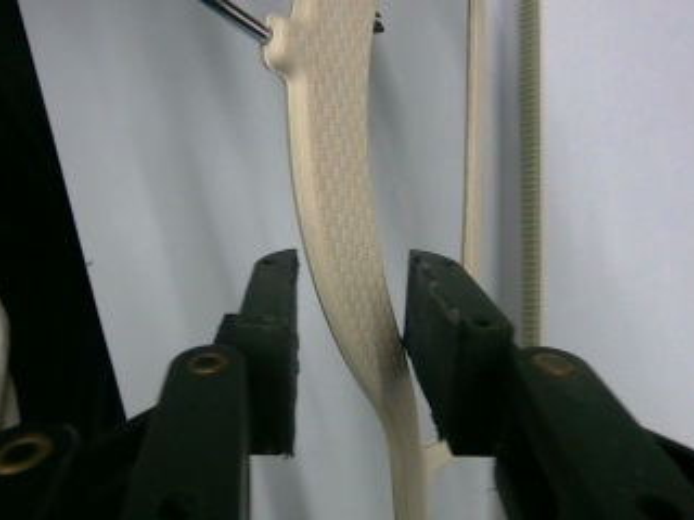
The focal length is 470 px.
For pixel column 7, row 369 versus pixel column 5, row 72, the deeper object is pixel column 5, row 72.
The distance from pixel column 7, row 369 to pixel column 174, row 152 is 13.2 cm.
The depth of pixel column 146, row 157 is 17.3 cm.
